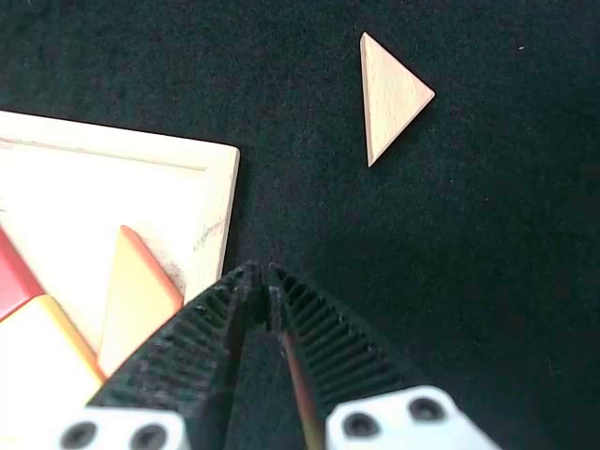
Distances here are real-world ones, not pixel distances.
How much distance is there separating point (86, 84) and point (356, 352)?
0.141 m

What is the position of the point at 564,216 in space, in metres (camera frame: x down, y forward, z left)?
(-0.004, 0.161, -0.097)

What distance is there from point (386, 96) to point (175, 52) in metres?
0.082

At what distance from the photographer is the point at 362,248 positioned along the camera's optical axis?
158 millimetres

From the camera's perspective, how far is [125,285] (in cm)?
14.8

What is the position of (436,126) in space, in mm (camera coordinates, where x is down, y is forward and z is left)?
(-38, 162, -49)

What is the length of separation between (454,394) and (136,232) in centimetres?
13.0

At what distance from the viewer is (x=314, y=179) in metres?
0.160

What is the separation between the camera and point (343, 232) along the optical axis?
158 millimetres

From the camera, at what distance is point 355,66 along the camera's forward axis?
0.163 m

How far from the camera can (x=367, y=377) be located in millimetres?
88

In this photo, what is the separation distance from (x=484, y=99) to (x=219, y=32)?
10.5 centimetres

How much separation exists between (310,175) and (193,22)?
0.074 m

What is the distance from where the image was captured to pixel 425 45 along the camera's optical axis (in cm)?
16.5

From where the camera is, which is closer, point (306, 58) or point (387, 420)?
point (387, 420)

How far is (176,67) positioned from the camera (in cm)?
16.2

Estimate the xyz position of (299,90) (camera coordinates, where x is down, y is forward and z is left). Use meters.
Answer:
(-0.052, 0.162, 0.004)

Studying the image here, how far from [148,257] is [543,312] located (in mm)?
146

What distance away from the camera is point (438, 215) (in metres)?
0.160

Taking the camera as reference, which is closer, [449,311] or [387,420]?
[387,420]
